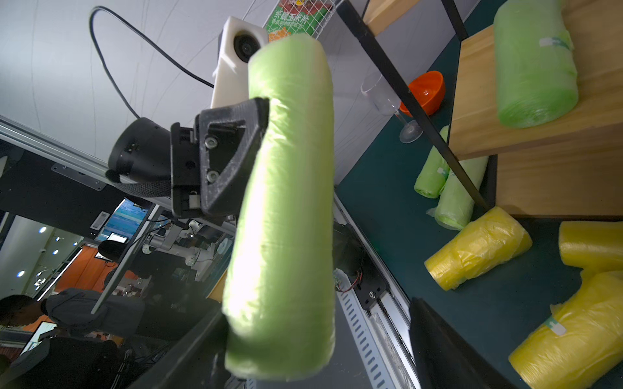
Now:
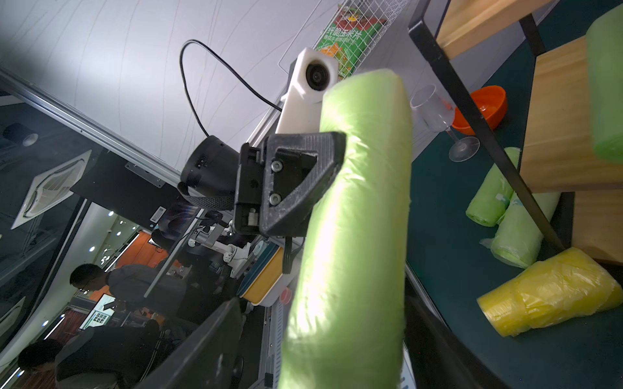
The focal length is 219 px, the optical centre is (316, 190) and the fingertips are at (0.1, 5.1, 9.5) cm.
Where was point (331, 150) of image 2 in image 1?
[255, 115]
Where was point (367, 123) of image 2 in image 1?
[286, 85]
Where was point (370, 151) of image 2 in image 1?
[290, 111]
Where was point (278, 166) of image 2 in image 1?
[213, 143]
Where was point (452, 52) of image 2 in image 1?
[376, 28]
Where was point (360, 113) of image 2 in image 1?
[280, 76]
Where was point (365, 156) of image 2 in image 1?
[285, 116]
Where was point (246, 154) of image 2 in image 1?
[178, 134]
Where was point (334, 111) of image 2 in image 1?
[257, 78]
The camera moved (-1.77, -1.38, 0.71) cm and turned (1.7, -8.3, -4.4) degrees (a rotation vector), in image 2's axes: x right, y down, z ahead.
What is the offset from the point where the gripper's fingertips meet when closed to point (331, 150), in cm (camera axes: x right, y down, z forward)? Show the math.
Same point in image 1: (255, 115)
Lens distortion: small
Corrected for the turn = (255, 115) rotated by (-1.7, 8.3, 4.4) degrees = (294, 121)
Shift in x = 294 − 331 = -37 px
Pixels from centre = 294 − 316 = -22 px
Depth = (focal length × move right − pixels from centre × move ahead) ÷ shift = (219 × (-1.77) − (-22) × 0.71) ÷ (-37) = (-387.63 − (-15.62)) ÷ (-37) = -372.01 ÷ (-37) = 10.1 cm
Right of the camera = (x − centre x) × depth ÷ focal length = (331 − 316) × 10.1 ÷ 219 = 0.7 cm
Down from the camera = (y − centre y) × depth ÷ focal length = (150 − 190) × 10.1 ÷ 219 = -1.8 cm
Offset = (right, down, depth) − fingertips = (0.7, -1.8, 10.1) − (0.1, 5.1, 9.5) = (0.6, -6.9, 0.6) cm
Between the fingers? no
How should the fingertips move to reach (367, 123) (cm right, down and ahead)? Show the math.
Same point in image 1: (286, 85)
Lens distortion: small
Corrected for the turn = (286, 85) rotated by (-1.7, 8.3, 4.4) degrees = (326, 93)
Shift in x = 326 − 367 = -41 px
Pixels from centre = 326 − 316 = 10 px
Depth = (focal length × move right − pixels from centre × move ahead) ÷ shift = (219 × (-1.77) − 10 × 0.71) ÷ (-41) = (-387.63 − 7.1) ÷ (-41) = -394.73 ÷ (-41) = 9.6 cm
Right of the camera ≈ 2.2 cm
Down from the camera ≈ -2.8 cm
Offset = (right, down, depth) − fingertips = (2.2, -2.8, 9.6) − (0.1, 5.1, 9.5) = (2.1, -7.9, 0.1) cm
Between the fingers? no
